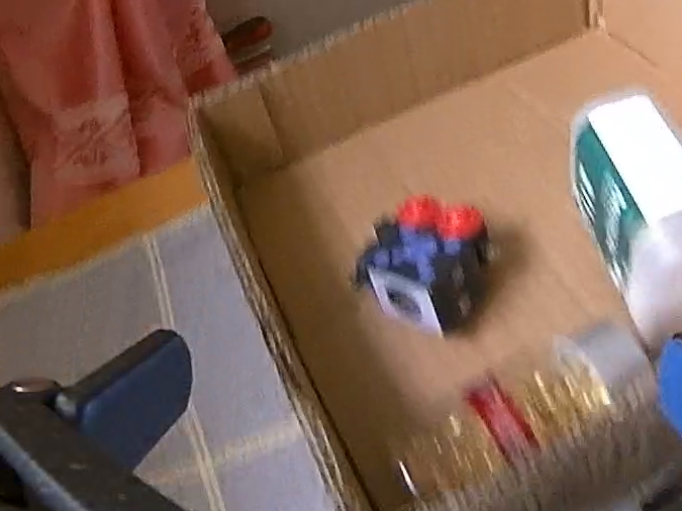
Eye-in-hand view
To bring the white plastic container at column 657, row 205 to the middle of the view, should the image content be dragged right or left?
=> left
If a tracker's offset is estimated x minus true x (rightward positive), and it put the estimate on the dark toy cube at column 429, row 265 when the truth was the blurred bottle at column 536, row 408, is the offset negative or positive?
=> negative
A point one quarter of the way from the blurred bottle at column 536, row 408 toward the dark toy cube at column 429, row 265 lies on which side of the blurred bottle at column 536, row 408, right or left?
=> left
